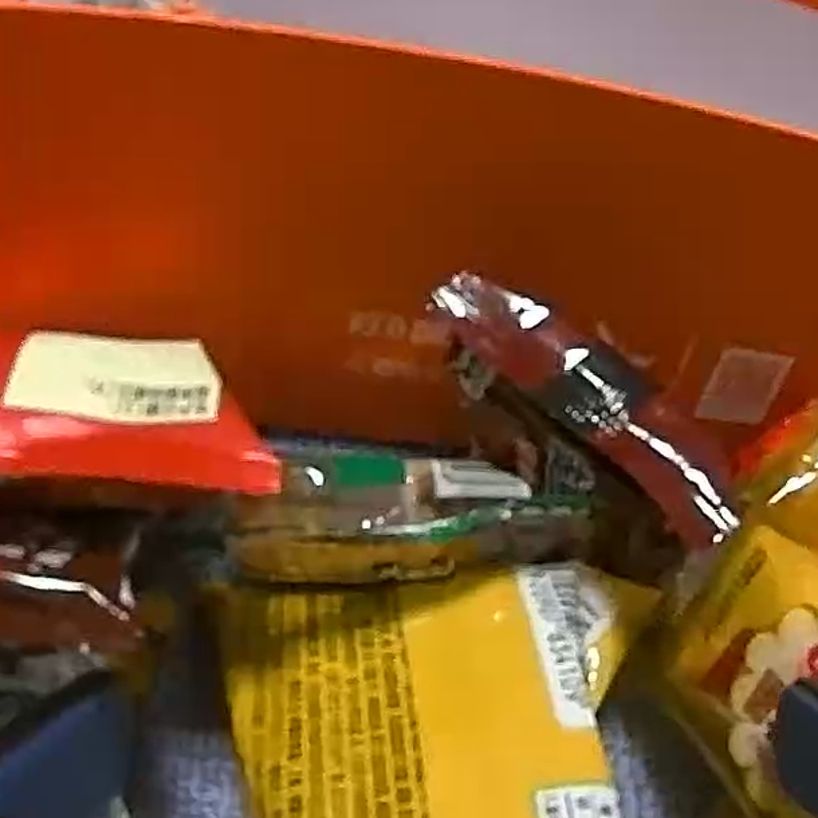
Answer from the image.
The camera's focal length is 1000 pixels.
(1) Down or up in the picture: which way must the yellow packet at (416, 734) go to end up at the orange box at (706, 153)?
Solution: up
(2) In the wrist camera's frame, what's the left/right, up/down and forward/back translation from the orange box at (706, 153) to the cookie packet at (364, 515)?
Solution: left 66 millimeters, down 72 millimeters, back 32 millimeters
(3) To bring the yellow packet at (416, 734) to the orange box at (706, 153), is the motion to the right or to the left in the image?
Solution: right
(4) Fingers open to 8.6 millimeters. Is the cookie packet at (364, 515) narrow enough for them? Yes or no?
Solution: no
